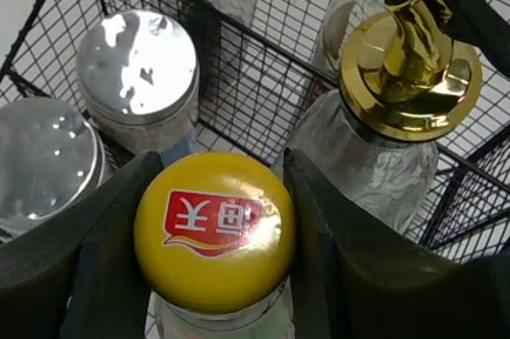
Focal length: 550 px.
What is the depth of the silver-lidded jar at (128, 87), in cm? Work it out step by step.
True size ≈ 5.5 cm
Endpoints: (79, 87), (197, 87)
Size in the image = 197 - 79 = 118 px
Distance from the camera = focal length × true size / size in the image = 550 × 5.5 / 118 = 25.6 cm
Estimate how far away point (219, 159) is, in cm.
11.0
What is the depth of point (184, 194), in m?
0.105
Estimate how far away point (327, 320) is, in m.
0.069
